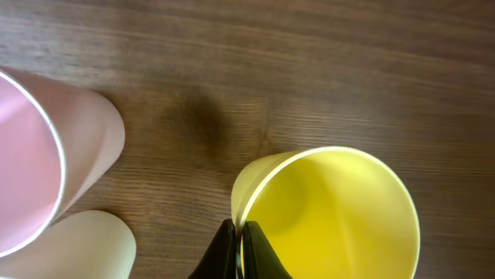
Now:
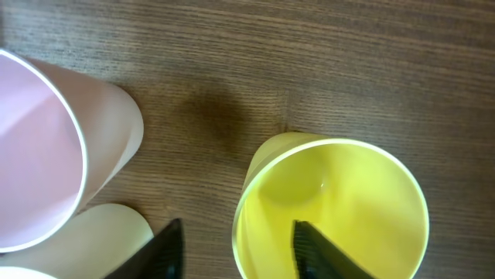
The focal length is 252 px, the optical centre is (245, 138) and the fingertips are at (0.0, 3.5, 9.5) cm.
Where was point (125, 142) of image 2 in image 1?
[106, 149]
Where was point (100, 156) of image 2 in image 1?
[79, 163]
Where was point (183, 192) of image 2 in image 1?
[165, 197]
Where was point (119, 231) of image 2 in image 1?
[100, 238]
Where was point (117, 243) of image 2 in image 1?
[98, 250]
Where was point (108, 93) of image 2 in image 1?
[88, 101]
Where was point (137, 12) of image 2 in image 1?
[117, 21]
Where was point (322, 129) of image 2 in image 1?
[299, 134]
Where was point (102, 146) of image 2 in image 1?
[81, 154]
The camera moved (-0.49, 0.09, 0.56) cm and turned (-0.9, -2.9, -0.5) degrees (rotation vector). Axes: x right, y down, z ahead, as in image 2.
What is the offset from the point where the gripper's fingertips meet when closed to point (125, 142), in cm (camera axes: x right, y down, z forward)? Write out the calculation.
Match in image 1: (106, 149)
Lens distortion: small
Without the rotation = (106, 149) rotated by (0.9, 2.9, 0.5) degrees = (122, 144)
Disparity in x = 122 - 125 = -3 px, too small to triangulate
Depth by eye: about 13.4 cm
Right of the camera = (x - centre x) * depth / focal length = (125 - 245) * 13.4 / 252 = -6.4 cm
Down from the camera = (y - centre y) * depth / focal length = (142 - 138) * 13.4 / 252 = 0.2 cm
From the fingertips = (right, down, depth) - fingertips = (-6.4, 0.2, 13.4) - (0.0, 3.5, 9.5) = (-6.4, -3.3, 3.9) cm
Is that point where the fingertips would close? no
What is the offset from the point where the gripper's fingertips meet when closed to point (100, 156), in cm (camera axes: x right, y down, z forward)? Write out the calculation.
Match in image 1: (79, 163)
Lens distortion: small
Without the rotation = (79, 163) rotated by (0.9, 2.9, 0.5) degrees = (97, 157)
Disparity in x = 97 - 100 = -3 px, too small to triangulate
Depth by eye: about 9.7 cm
Right of the camera = (x - centre x) * depth / focal length = (100 - 245) * 9.7 / 252 = -5.6 cm
Down from the camera = (y - centre y) * depth / focal length = (156 - 138) * 9.7 / 252 = 0.7 cm
From the fingertips = (right, down, depth) - fingertips = (-5.6, 0.7, 9.7) - (0.0, 3.5, 9.5) = (-5.6, -2.8, 0.2) cm
Is that point where the fingertips would close? no
